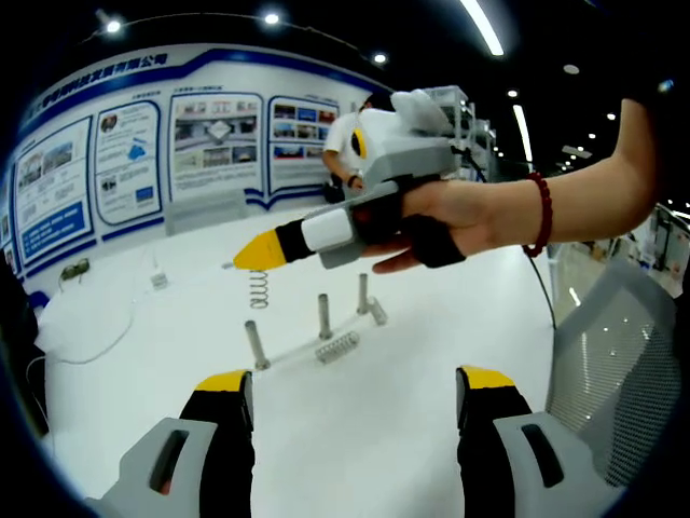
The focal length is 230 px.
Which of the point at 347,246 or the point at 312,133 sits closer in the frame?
the point at 347,246

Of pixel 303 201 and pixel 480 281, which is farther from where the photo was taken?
pixel 303 201

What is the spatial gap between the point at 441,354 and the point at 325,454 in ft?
0.55

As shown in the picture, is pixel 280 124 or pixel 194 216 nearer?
pixel 194 216

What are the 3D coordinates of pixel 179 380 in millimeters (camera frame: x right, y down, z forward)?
(-188, 127, 176)

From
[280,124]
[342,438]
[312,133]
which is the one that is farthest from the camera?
[312,133]

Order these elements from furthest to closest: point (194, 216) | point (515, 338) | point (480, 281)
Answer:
1. point (194, 216)
2. point (480, 281)
3. point (515, 338)

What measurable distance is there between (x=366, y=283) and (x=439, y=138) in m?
0.20

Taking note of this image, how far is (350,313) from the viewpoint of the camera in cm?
32.0

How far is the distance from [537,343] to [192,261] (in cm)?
73.5

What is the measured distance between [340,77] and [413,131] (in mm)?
3167

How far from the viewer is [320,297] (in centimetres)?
25.3

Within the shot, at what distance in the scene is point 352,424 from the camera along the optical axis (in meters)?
0.16

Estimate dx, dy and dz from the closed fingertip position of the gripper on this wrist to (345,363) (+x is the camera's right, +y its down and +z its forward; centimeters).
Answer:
(-0.9, 4.7, 11.5)

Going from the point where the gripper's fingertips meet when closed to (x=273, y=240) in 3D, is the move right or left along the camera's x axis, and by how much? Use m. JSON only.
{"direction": "left", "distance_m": 0.055}

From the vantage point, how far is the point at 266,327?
0.927 ft

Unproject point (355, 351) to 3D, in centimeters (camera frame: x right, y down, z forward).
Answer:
(0.6, 9.9, 24.8)

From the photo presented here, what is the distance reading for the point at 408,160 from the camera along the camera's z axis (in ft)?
0.45

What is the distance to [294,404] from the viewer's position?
0.18m

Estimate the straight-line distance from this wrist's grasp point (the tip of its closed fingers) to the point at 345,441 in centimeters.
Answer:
8.8

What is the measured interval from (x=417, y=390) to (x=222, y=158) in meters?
2.28

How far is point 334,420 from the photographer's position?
0.537 ft

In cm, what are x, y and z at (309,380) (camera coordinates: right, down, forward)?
(-4.0, 11.6, 20.6)

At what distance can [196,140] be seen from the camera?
1481 millimetres

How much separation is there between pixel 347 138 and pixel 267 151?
43.89 inches

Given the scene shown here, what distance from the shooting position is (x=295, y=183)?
2.40m

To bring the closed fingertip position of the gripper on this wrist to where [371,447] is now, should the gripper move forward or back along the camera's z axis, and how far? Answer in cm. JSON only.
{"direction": "forward", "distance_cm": 2.3}
